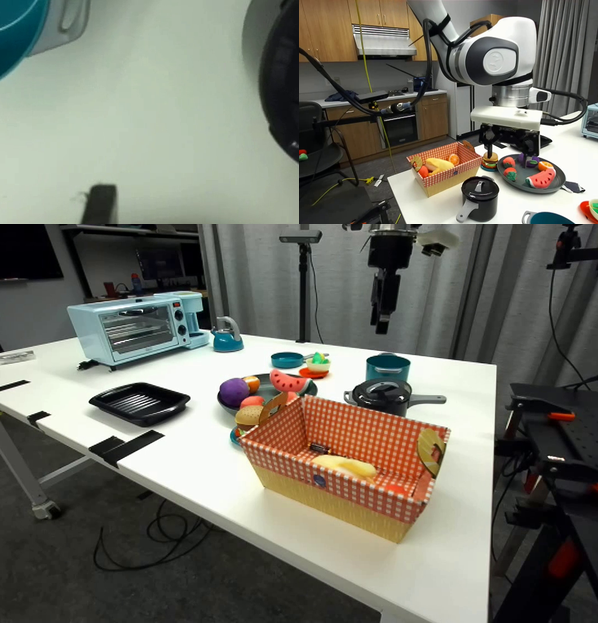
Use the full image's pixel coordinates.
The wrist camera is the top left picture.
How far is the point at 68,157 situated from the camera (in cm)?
36.5

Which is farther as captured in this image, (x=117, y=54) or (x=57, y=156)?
(x=57, y=156)

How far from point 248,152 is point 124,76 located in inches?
3.69

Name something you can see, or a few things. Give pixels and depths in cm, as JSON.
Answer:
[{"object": "black pot", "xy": [261, 9], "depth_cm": 31.4}]

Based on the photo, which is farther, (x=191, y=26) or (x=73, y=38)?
(x=191, y=26)

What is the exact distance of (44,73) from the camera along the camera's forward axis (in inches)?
13.57

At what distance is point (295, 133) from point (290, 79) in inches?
1.06

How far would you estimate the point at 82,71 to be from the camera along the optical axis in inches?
13.54

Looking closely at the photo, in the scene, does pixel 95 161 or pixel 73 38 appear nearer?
pixel 73 38

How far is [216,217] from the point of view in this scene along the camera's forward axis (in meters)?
0.381

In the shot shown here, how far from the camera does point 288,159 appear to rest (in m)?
0.364

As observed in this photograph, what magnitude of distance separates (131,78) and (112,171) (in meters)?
0.065

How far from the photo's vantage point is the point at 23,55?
0.848ft

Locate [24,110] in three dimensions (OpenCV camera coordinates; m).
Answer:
(-0.077, -0.001, 0.353)

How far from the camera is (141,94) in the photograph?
0.349 meters

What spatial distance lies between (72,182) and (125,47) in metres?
0.098

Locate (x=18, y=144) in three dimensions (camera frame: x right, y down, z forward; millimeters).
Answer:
(-83, 21, 362)

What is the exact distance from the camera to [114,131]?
358 millimetres
